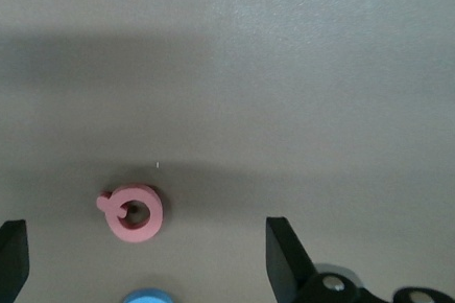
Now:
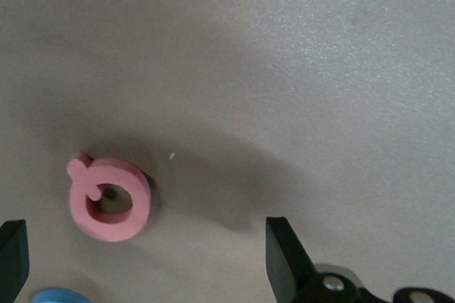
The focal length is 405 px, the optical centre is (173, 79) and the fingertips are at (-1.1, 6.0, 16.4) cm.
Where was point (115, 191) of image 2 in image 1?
[136, 205]
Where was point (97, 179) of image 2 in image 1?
[119, 202]
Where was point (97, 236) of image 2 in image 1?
[133, 240]
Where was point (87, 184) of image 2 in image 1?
[114, 208]
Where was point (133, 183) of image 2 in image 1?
[145, 196]
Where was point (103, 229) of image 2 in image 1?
[135, 234]
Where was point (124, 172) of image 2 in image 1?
[138, 191]
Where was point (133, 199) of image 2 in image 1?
[148, 206]
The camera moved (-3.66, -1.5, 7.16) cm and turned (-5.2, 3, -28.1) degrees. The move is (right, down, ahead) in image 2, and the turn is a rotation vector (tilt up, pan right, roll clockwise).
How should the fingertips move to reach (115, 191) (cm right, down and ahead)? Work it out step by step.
Same point in image 1: (136, 205)
Lens distortion: small
Corrected for the turn = (136, 205) rotated by (5.2, -3, 28.1) degrees = (71, 131)
Disparity in y = 131 - 191 = -60 px
Pixels from centre = 131 - 79 = 52 px
Depth = (focal length * move down - pixels from centre * move ahead) / disparity = (405 * (-1.5) - 52 * 7.16) / (-60) = (-607.5 - 372.32) / (-60) = -979.82 / (-60) = 16.3 cm
Right of the camera = (x - centre x) * depth / focal length = (115 - 173) * 16.3 / 405 = -2.3 cm
Down from the camera = (y - centre y) * depth / focal length = (191 - 79) * 16.3 / 405 = 4.5 cm
From the fingertips = (right, down, depth) - fingertips = (-2.3, 4.5, 16.3) - (-1.1, 6.0, 16.4) = (-1.2, -1.5, -0.1) cm
Between the fingers? maybe
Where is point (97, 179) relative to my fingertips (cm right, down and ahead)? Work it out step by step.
Same point in image 1: (119, 202)
Lens distortion: small
Corrected for the turn = (119, 202) rotated by (5.2, -3, 28.1) degrees = (57, 121)
Disparity in y = 121 - 179 = -58 px
Pixels from centre = 121 - 79 = 42 px
Depth = (focal length * move down - pixels from centre * move ahead) / disparity = (405 * (-1.5) - 42 * 7.16) / (-58) = (-607.5 - 300.72) / (-58) = -908.22 / (-58) = 15.7 cm
Right of the camera = (x - centre x) * depth / focal length = (97 - 173) * 15.7 / 405 = -2.9 cm
Down from the camera = (y - centre y) * depth / focal length = (179 - 79) * 15.7 / 405 = 3.9 cm
From the fingertips = (right, down, depth) - fingertips = (-2.9, 3.9, 15.7) - (-1.1, 6.0, 16.4) = (-1.8, -2.1, -0.7) cm
Between the fingers? no
